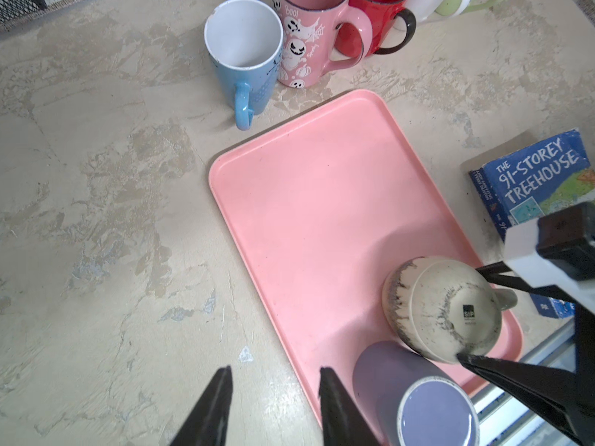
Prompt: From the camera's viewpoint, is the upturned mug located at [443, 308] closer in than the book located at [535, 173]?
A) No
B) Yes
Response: B

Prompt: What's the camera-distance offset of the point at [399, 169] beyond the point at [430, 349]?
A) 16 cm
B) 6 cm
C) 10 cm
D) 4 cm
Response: C

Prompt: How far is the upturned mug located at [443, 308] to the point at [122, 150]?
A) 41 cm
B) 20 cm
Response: A

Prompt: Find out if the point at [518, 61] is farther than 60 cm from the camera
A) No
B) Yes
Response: A

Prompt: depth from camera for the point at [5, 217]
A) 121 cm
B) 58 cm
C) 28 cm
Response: C

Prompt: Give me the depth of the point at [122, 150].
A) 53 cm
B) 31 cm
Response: B

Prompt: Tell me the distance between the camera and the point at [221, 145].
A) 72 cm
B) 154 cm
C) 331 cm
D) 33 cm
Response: D

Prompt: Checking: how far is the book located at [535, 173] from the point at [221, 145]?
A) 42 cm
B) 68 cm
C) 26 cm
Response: A

